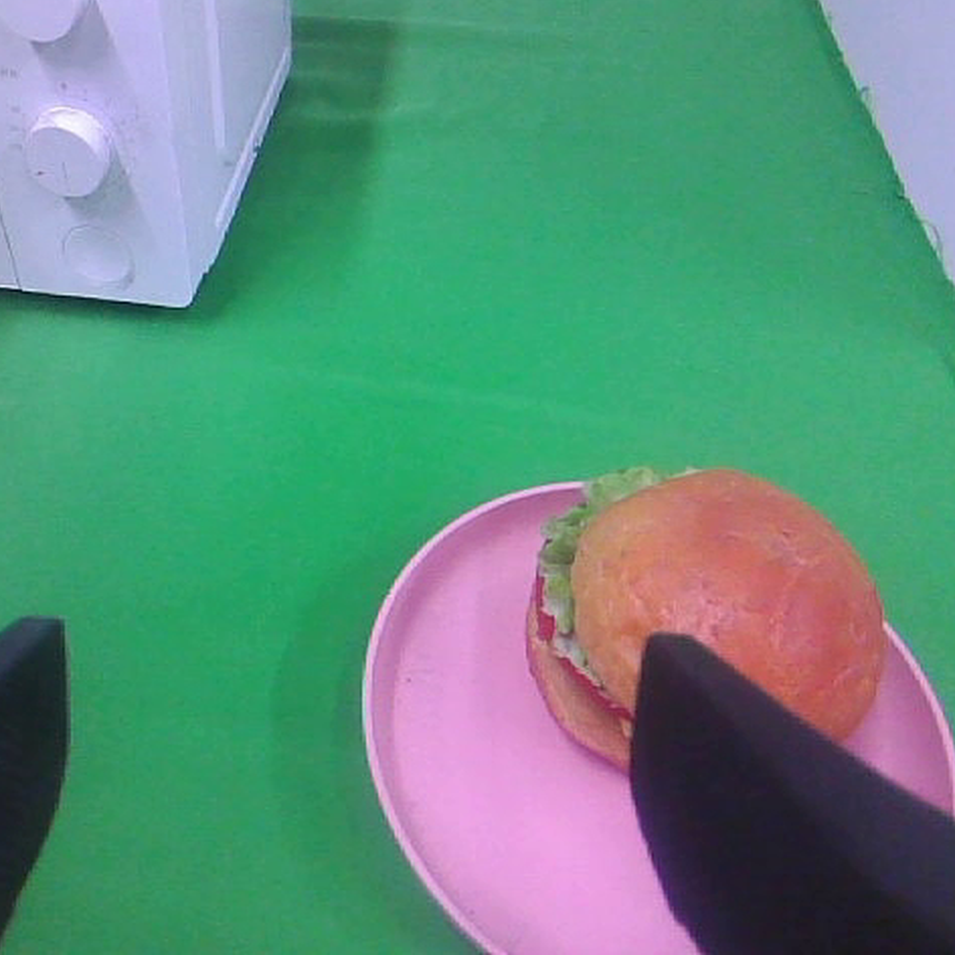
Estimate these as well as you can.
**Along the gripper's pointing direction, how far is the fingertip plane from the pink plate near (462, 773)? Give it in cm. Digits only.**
19.1

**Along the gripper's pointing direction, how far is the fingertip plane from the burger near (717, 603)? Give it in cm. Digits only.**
16.4

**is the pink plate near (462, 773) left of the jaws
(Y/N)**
N

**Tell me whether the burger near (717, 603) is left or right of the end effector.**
right

